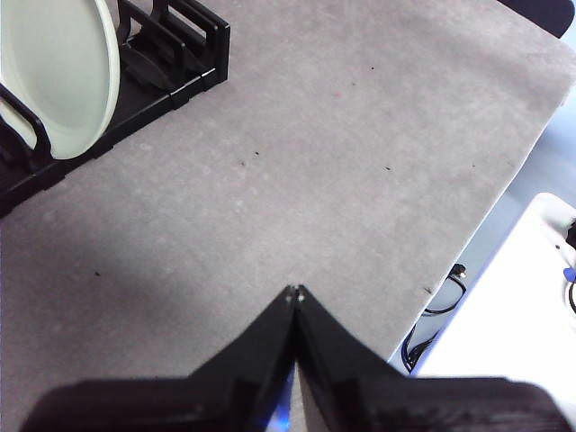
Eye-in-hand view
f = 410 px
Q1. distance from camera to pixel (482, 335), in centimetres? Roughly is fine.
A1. 42 centimetres

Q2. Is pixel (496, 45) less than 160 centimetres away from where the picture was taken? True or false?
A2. true

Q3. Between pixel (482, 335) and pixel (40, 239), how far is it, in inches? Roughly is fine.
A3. 17 inches

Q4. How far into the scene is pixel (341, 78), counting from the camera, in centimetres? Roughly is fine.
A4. 58 centimetres

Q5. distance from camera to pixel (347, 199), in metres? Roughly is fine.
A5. 0.47 metres

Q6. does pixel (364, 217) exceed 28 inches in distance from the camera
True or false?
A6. false

